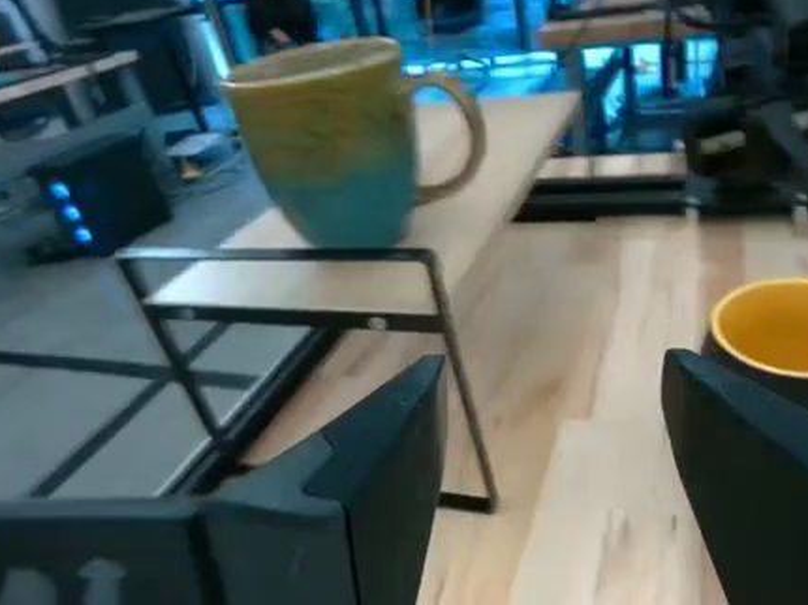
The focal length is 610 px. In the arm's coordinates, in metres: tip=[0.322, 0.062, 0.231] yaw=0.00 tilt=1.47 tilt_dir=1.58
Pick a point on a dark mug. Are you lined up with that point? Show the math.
Dark mug: pixel (801, 333)
Spot straight below the gripper: below the image
Offset right in the image ≈ 0.147 m
Offset up in the image ≈ 0.208 m
Image right, in the arm's axes = (cos(yaw), sin(yaw)) = (cos(0.00), sin(0.00)) = (1.000, 0.000)
Image up, in the arm's axes = (-sin(yaw), cos(yaw)) = (0.000, 1.000)
Move = offset right * image right + offset up * image up = 0.147 * (1.000, 0.000) + 0.208 * (0.000, 1.000) = (0.147, 0.208) m
Target = tip + move = (0.322, 0.062) + (0.147, 0.208) = (0.469, 0.270) m
Distance to move = sqrt(0.147^2 + 0.208^2) = 0.255 m
Lined up (within 0.02 m)? 0.255 >= 0.02, so no
